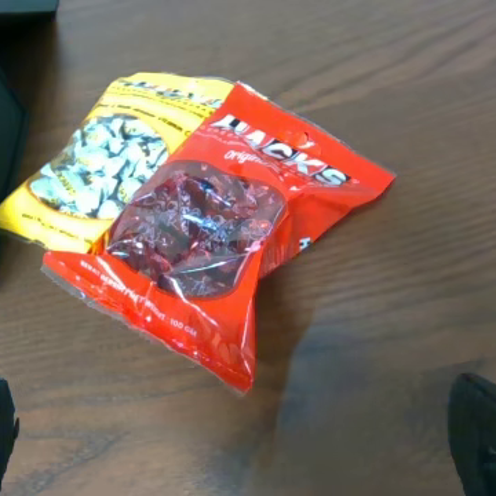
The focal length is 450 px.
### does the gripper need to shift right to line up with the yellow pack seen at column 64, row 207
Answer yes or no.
No

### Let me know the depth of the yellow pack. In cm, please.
25.6 cm

